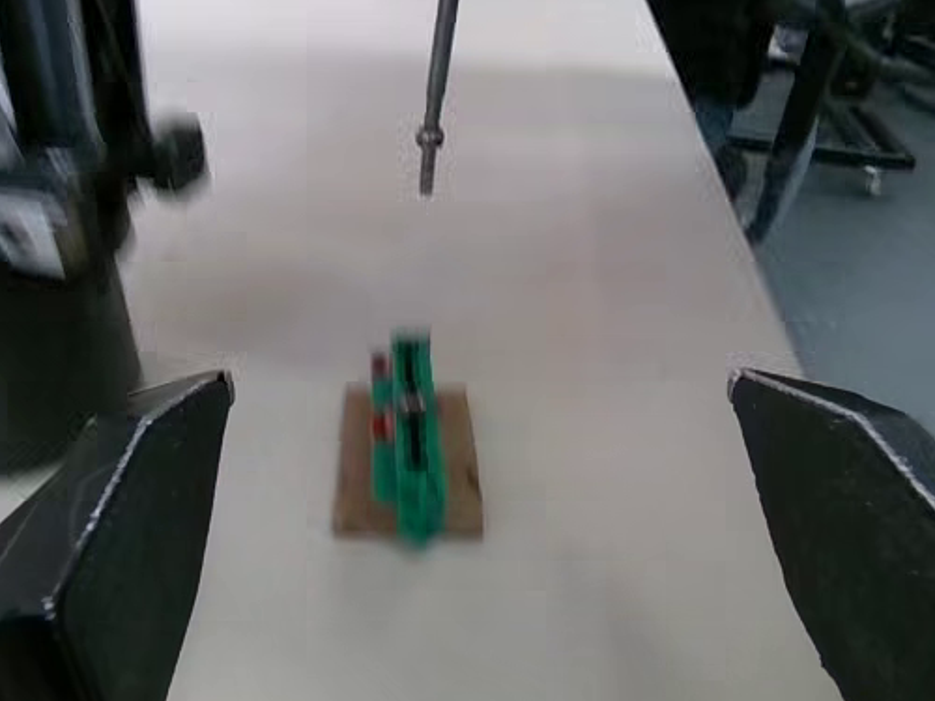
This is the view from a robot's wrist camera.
the green screw block at pixel column 408, row 443 camera depth (inches): 5.5
the green screw block at pixel column 408, row 443 est. width (inches): 0.5
